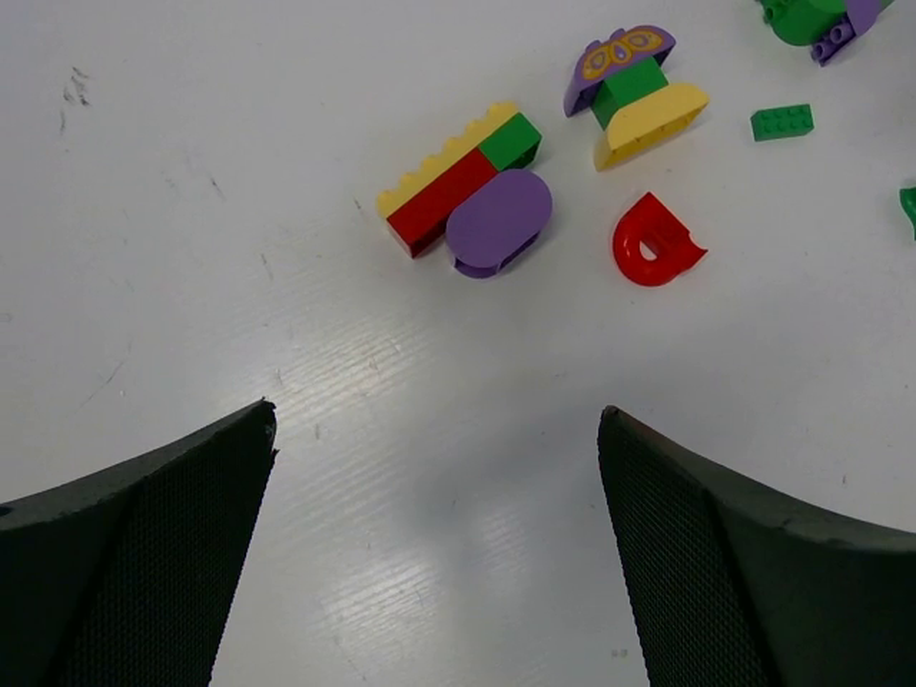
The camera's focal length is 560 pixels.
- If the fingertips moved straight toward the yellow lego brick located at (501, 113) and could travel 9.3 cm, would they reach it?
- no
- Which lateral direction increases the gripper's distance from the green plastic block located at (780, 122)?
- left
- Does 40 cm of forward motion undershoot the green plastic block located at (780, 122), in terms of where the gripper's fingertips end up?
- no
